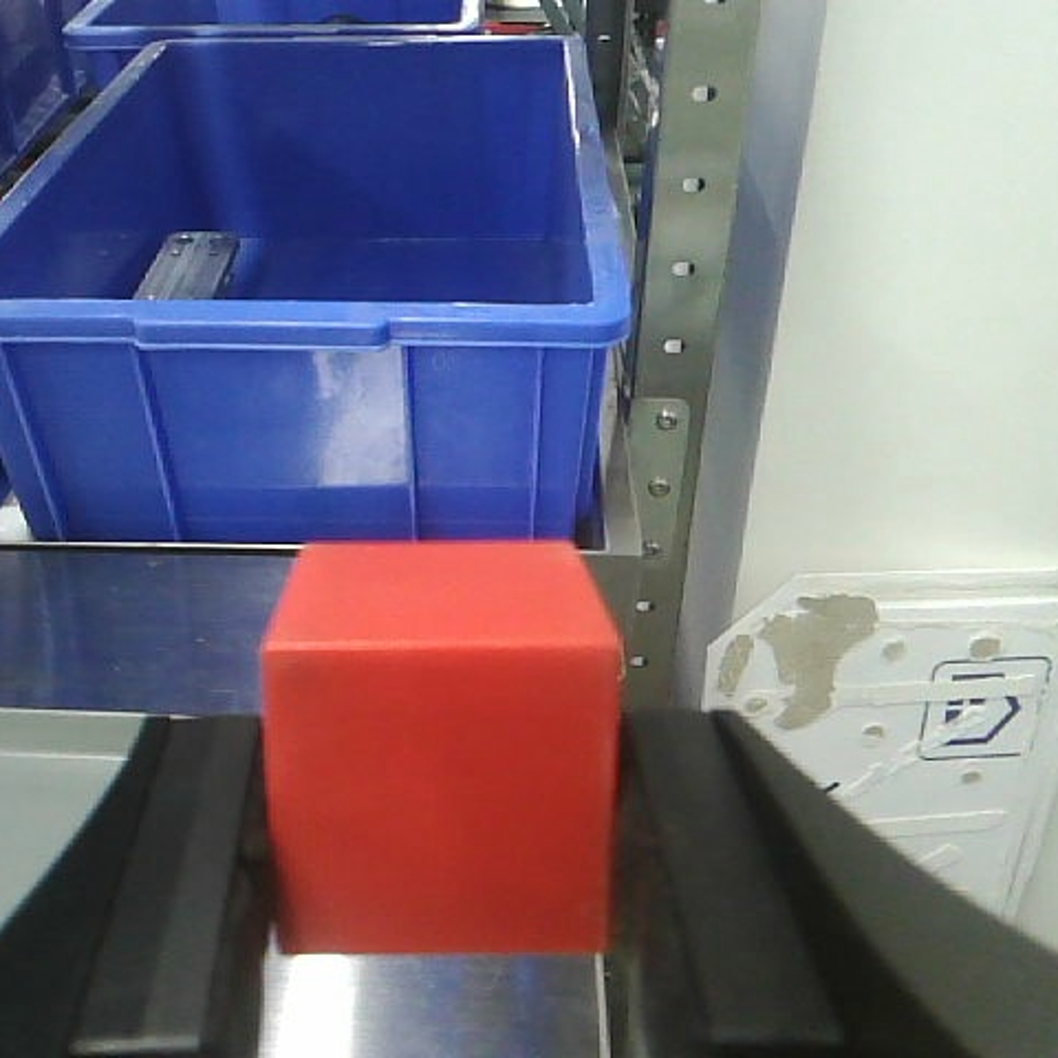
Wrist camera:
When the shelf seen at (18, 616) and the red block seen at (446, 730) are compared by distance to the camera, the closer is the red block.
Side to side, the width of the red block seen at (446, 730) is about 0.035 metres.
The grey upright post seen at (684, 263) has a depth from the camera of 0.658 metres.
